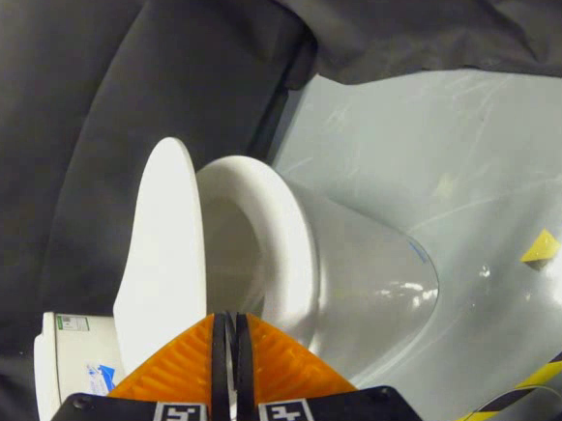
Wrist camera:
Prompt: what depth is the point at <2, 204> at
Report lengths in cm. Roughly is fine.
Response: Approximately 60 centimeters.

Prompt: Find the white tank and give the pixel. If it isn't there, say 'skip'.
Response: <66, 373>

